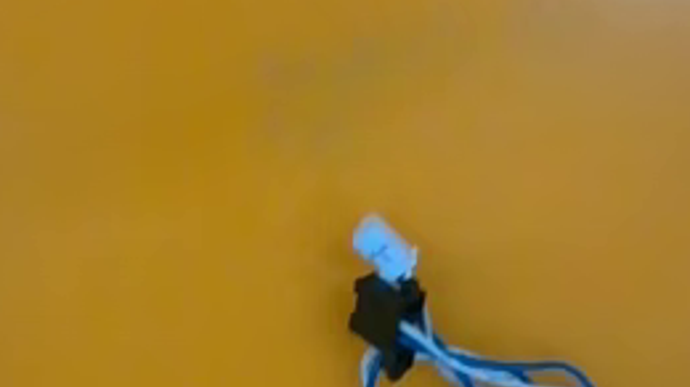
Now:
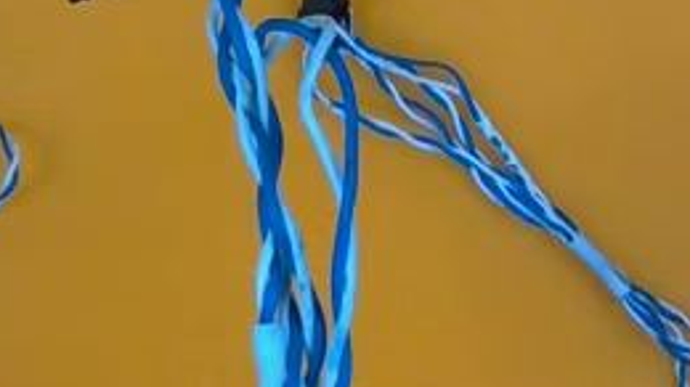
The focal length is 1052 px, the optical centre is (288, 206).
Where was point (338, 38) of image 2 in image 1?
[412, 345]
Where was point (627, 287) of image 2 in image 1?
out of view
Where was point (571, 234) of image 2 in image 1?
out of view
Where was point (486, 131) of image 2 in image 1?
out of view
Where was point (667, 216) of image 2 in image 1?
out of view
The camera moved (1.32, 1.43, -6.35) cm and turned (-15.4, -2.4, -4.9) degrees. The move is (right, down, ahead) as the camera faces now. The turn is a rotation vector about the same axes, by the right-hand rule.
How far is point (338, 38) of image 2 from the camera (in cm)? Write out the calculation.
Match in image 1: (412, 345)
Lens distortion: small
Corrected for the turn = (412, 345) rotated by (15.4, 2.4, 4.9) degrees = (457, 73)
Parallax in x = 457 − 338 = 119 px
Pixels from centre = 457 − 288 = 169 px
Depth = (focal length × move right − pixels from centre × move ahead) ÷ parallax = (1052 × 1.32 − 169 × (-6.35)) ÷ 119 = (1388.64 − (-1073.15)) ÷ 119 = 2461.79 ÷ 119 = 20.7 cm
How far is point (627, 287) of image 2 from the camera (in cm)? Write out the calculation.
Match in image 1: out of view, so can't triangulate
Depth by eye ≈ 22.6 cm
